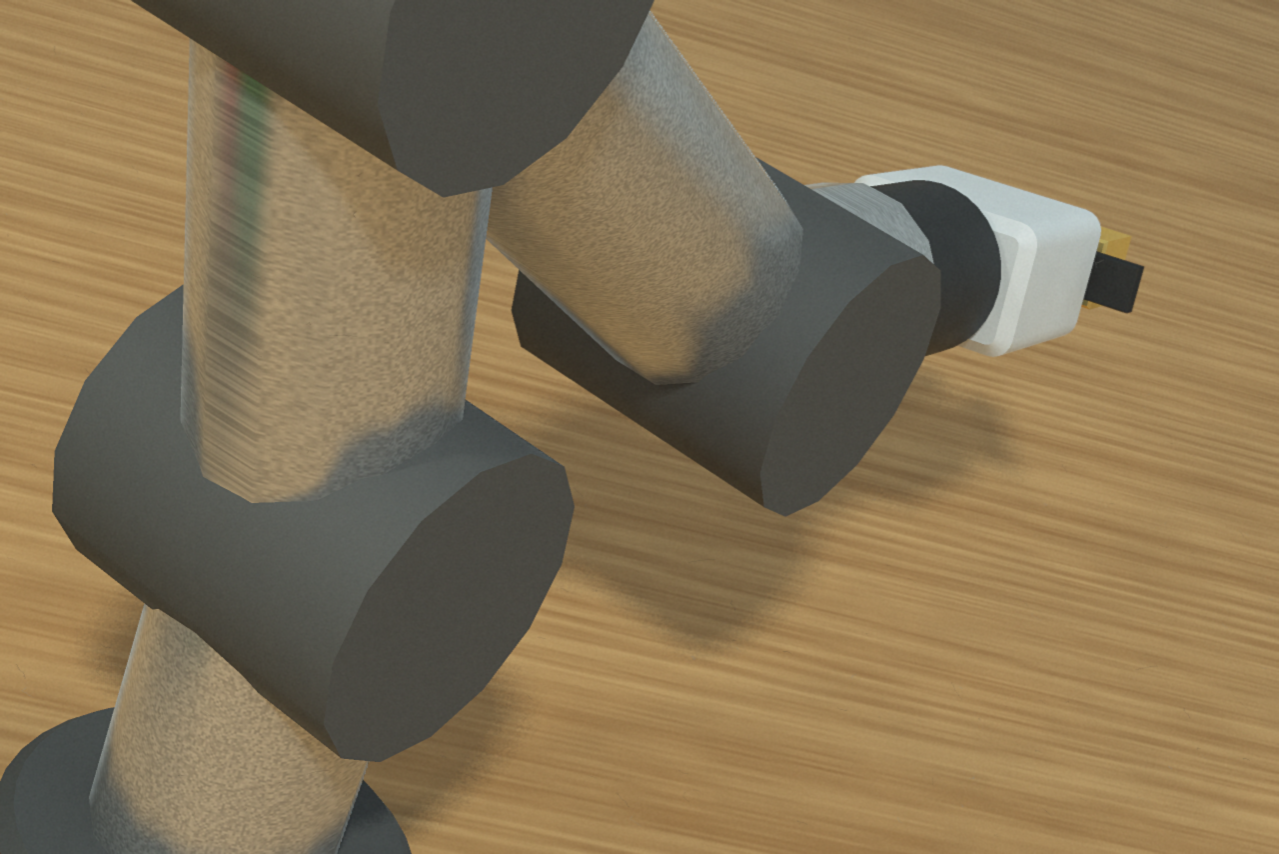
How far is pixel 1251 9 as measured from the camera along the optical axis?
193.3cm

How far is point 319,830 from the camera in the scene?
1.788 feet

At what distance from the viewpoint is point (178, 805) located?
20.91 inches

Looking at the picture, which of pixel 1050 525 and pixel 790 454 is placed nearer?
pixel 790 454

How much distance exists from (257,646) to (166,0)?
0.142m

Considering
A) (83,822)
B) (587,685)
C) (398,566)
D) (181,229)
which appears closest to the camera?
(398,566)

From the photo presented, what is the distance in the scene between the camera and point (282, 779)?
20.77 inches

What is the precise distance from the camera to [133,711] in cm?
53.4

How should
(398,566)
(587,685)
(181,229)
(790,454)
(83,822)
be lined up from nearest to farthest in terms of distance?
1. (398,566)
2. (83,822)
3. (790,454)
4. (587,685)
5. (181,229)

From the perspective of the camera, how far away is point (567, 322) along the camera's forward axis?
0.620 m

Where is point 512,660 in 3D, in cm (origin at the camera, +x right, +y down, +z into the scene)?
(-4.0, 7.3, 73.8)

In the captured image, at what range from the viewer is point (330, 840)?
55.3 cm

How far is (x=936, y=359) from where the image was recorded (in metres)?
1.065

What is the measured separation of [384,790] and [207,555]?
0.183m

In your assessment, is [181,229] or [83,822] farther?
[181,229]

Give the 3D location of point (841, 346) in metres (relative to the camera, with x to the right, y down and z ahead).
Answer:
(0.051, -0.020, 0.597)

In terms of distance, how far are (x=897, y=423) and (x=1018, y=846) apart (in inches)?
11.08

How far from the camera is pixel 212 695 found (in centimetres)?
51.7

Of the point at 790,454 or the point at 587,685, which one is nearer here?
the point at 790,454

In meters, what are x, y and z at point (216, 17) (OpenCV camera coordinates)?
(-0.073, -0.071, 0.410)

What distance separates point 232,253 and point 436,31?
8.1 cm

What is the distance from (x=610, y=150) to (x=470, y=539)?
3.41 inches

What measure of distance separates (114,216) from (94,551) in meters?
0.413
